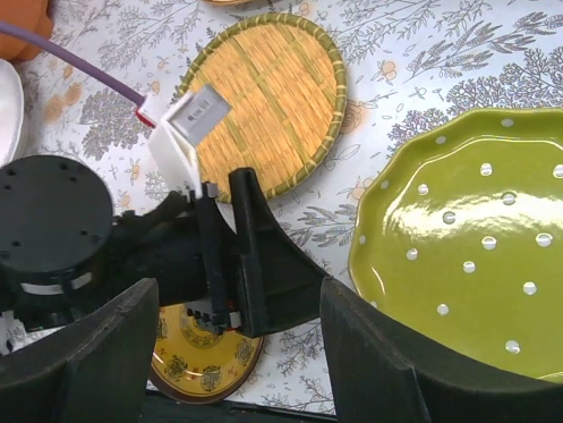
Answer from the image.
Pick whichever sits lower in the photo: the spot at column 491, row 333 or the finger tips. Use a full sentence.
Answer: The spot at column 491, row 333 is lower in the photo.
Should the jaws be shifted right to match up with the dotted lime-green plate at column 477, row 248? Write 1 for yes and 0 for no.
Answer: 1
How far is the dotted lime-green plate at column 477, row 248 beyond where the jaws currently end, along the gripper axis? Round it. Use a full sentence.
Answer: Moving straight along its axis, the tool tip reaches the level of the dotted lime-green plate at column 477, row 248 after 11cm.
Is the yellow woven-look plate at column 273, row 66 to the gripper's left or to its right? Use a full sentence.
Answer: To bring the tool in line with the yellow woven-look plate at column 273, row 66, nudge it right.
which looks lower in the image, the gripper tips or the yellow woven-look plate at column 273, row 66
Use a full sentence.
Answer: The gripper tips are lower in the image.
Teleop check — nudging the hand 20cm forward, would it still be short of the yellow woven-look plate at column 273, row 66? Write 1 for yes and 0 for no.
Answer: 1
